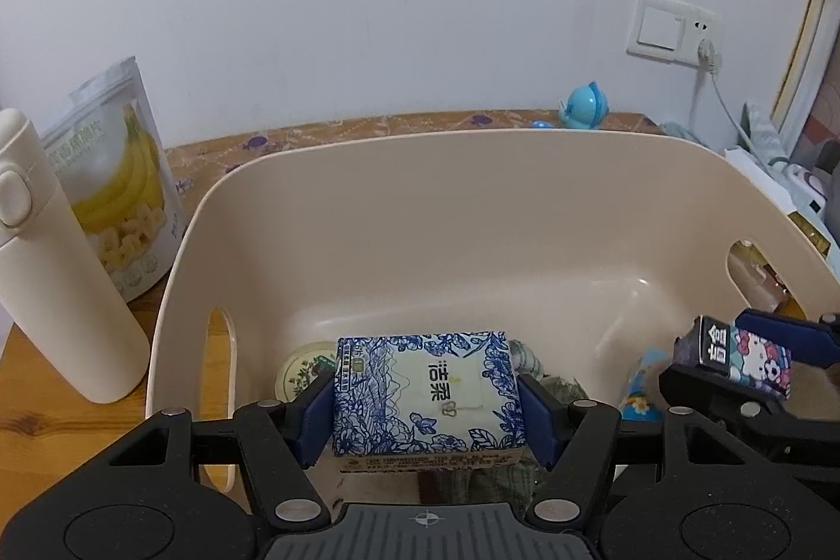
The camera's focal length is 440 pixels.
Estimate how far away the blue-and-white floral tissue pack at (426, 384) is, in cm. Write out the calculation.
Actual span ≈ 4.4 cm
Edge pixels: (424, 334), (430, 468)
Span in the image = √((430 − 424)² + (468 − 334)²) = 134 px
Distance from the camera = focal length × actual span ÷ span in the image = 440 × 4.4 ÷ 134 = 14.4 cm
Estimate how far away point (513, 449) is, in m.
0.124
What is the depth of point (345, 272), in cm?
25.3
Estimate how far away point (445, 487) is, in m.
0.180
